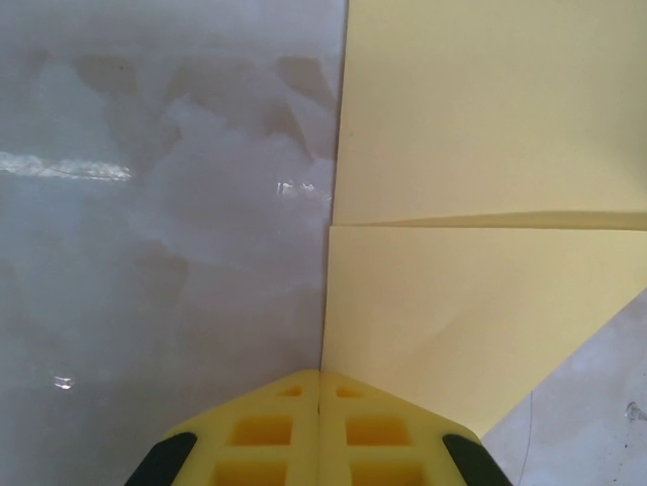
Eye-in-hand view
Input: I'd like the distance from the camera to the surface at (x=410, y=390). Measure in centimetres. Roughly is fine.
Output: Approximately 10 centimetres.
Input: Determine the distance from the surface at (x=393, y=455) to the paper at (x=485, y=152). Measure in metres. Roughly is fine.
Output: Approximately 0.07 metres.
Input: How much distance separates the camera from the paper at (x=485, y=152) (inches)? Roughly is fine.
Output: Approximately 4 inches.
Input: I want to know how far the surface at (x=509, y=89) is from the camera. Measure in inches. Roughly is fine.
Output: Approximately 4 inches.
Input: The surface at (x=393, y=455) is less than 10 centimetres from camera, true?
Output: Yes.
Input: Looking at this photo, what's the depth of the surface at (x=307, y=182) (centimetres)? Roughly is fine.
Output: Approximately 9 centimetres.
